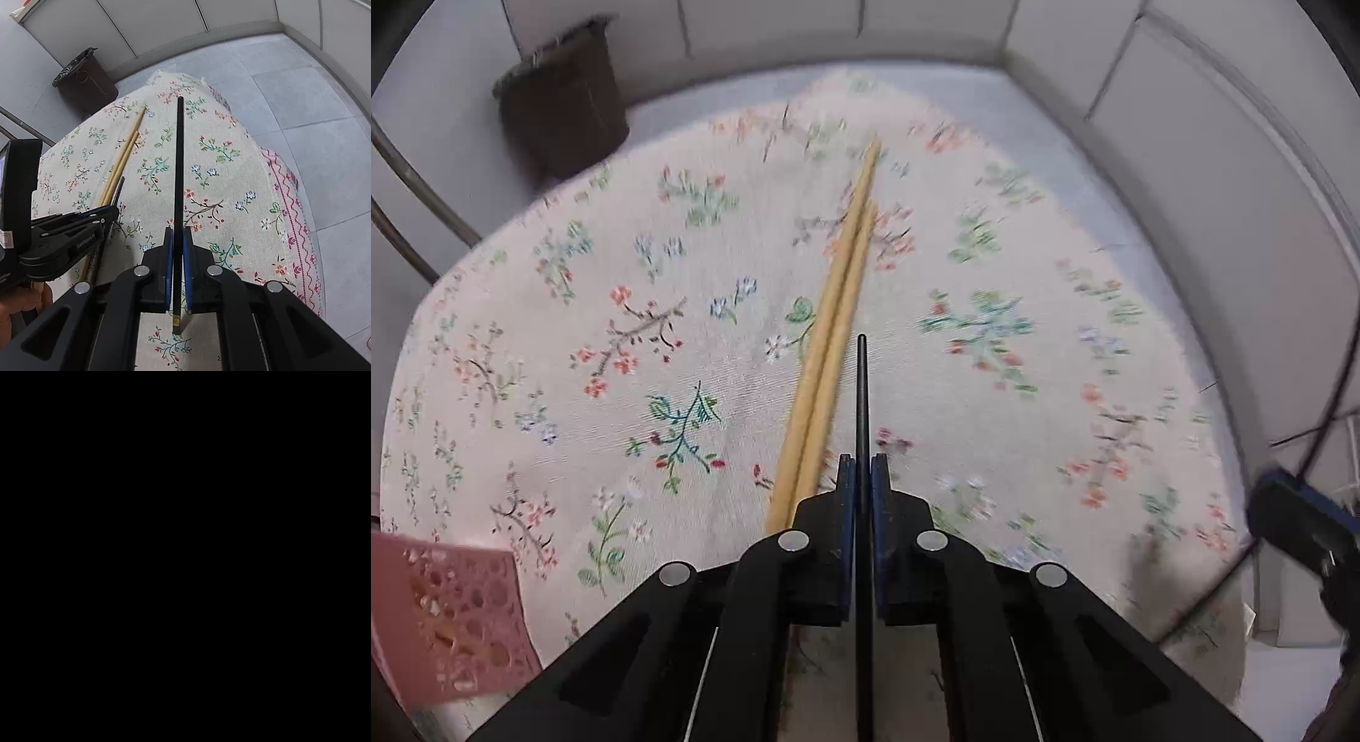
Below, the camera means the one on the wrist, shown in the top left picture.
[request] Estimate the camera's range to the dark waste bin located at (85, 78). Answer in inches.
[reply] I'd estimate 27.0 inches.
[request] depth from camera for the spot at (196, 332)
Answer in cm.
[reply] Roughly 14.3 centimetres.
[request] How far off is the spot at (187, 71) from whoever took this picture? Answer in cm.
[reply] I'd estimate 76.8 centimetres.
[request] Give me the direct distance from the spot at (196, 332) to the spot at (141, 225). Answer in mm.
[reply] They're about 130 millimetres apart.
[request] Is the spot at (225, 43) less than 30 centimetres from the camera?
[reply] no
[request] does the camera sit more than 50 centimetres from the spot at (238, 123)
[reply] no
